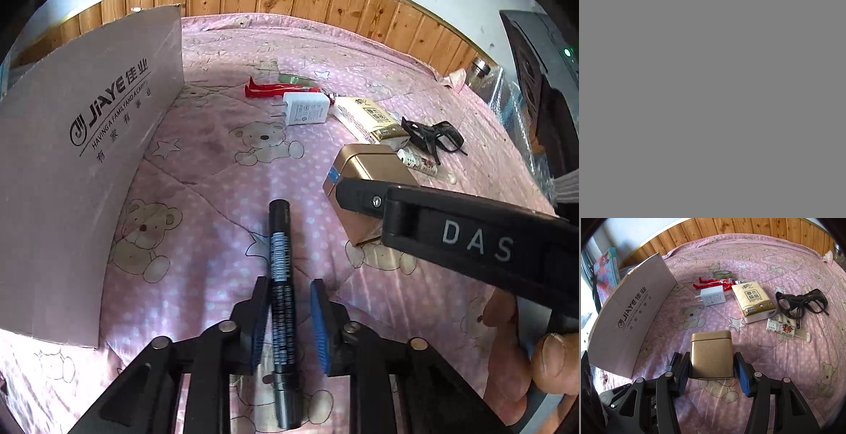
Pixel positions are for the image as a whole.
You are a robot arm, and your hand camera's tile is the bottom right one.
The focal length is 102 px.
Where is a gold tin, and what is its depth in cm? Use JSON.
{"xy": [711, 354], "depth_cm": 10.2}
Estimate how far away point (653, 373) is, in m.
0.154
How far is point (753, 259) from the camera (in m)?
0.257
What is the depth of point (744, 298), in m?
0.152
